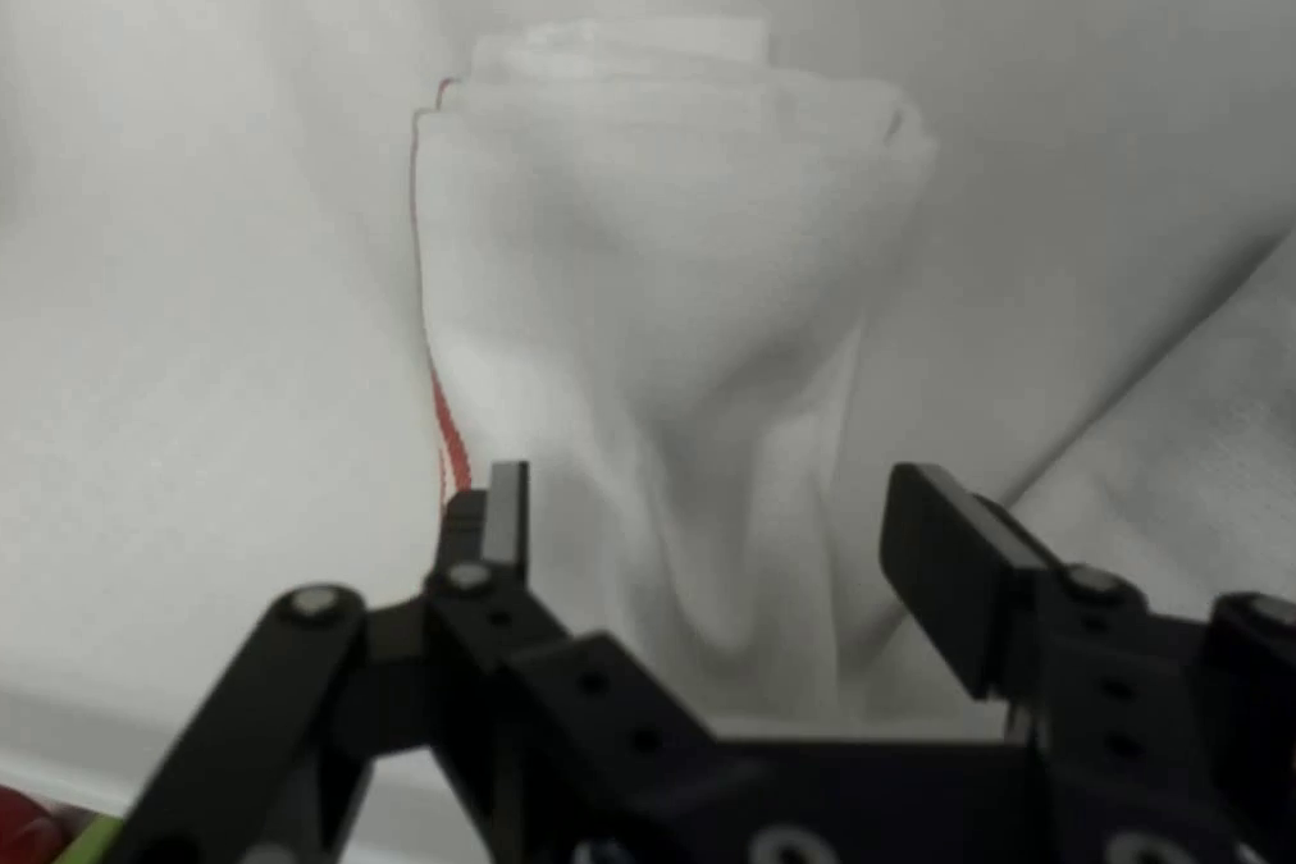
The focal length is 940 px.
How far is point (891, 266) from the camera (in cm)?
19.2
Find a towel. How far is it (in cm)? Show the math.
Location: (666, 187)
Endpoints: (423, 315), (847, 391)
Apparent span = sqrt((847 - 423)**2 + (391 - 315)**2) = 431 px
Actual span ~ 9.2 cm
Distance = focal length * actual span / apparent span = 940 * 9.2 / 431 = 20.1 cm
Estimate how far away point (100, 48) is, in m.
0.229
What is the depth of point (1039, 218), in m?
0.183
